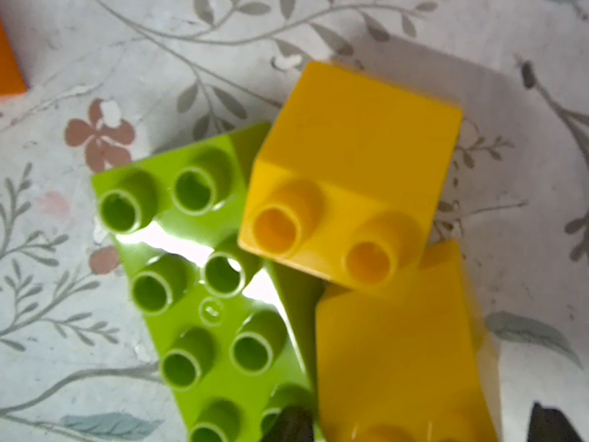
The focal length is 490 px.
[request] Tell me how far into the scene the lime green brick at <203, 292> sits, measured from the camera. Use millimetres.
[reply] Its depth is about 110 mm.
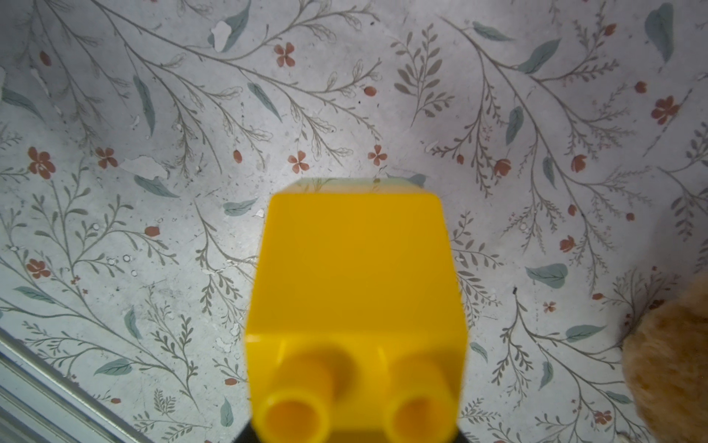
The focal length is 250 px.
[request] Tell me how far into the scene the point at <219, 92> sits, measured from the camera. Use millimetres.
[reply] Its depth is about 163 mm.
